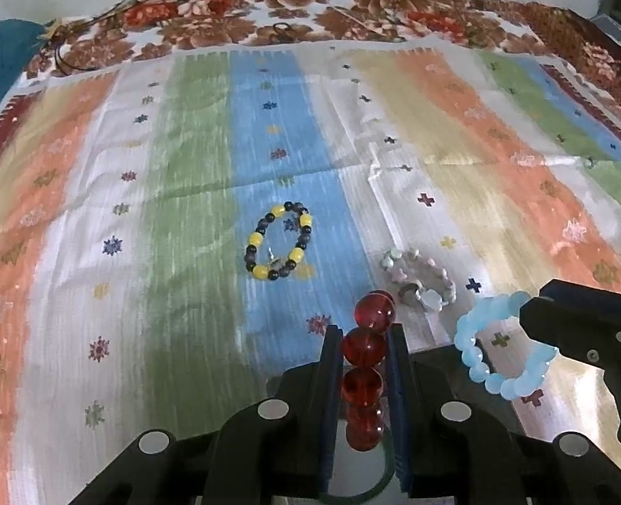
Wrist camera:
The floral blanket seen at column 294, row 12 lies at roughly 759 mm from the camera.
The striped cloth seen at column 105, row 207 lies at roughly 388 mm from the camera.
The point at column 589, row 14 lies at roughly 888 mm from the camera.
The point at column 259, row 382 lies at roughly 273 mm from the camera.
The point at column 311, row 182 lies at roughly 417 mm from the camera.
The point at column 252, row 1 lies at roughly 780 mm from the camera.
